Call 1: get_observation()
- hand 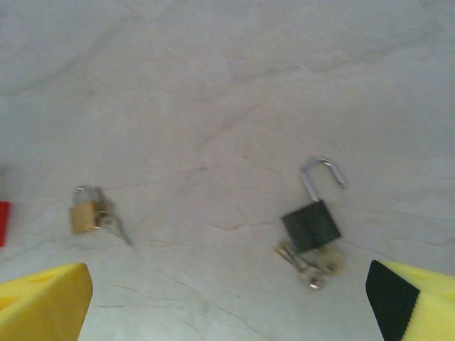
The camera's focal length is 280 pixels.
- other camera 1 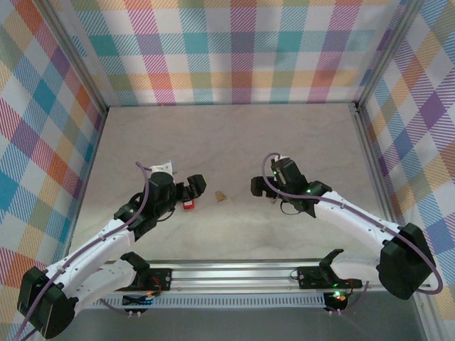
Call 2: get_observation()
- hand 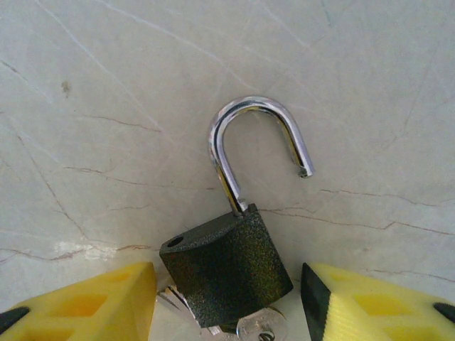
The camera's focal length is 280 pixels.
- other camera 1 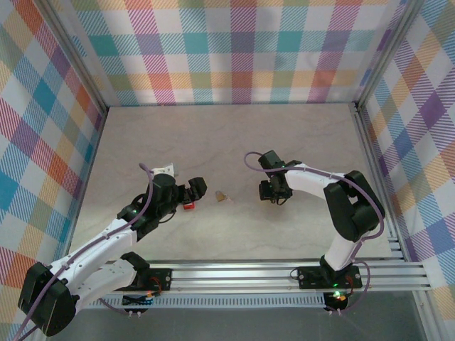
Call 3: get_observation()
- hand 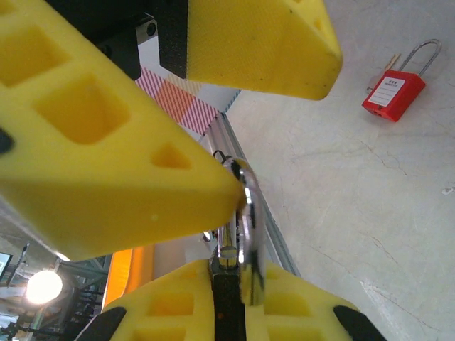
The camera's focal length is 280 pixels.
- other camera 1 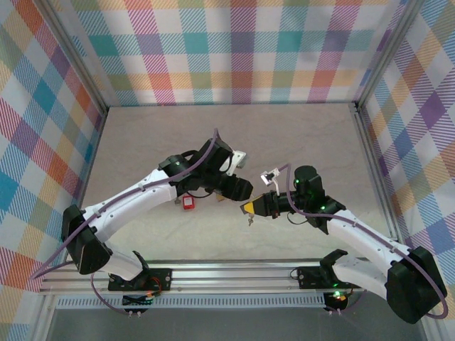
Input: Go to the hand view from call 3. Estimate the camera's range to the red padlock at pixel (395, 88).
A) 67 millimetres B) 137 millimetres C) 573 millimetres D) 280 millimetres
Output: D) 280 millimetres
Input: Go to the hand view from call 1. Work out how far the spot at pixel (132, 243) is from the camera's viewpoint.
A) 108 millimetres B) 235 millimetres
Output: B) 235 millimetres
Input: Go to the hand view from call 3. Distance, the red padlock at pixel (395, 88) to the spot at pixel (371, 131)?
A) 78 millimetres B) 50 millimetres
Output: B) 50 millimetres
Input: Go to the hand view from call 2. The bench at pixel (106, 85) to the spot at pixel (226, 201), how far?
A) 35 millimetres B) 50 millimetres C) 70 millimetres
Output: B) 50 millimetres
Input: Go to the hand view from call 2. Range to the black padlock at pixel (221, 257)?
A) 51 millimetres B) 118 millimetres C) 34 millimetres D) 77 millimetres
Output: D) 77 millimetres
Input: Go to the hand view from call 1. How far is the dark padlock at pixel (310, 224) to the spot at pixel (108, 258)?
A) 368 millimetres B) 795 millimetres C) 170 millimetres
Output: C) 170 millimetres
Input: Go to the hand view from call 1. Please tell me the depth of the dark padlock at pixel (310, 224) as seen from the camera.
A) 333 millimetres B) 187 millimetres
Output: B) 187 millimetres
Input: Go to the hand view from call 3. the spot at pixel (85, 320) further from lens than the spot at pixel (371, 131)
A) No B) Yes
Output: B) Yes
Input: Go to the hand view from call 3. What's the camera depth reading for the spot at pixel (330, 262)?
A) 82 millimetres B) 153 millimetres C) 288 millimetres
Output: C) 288 millimetres
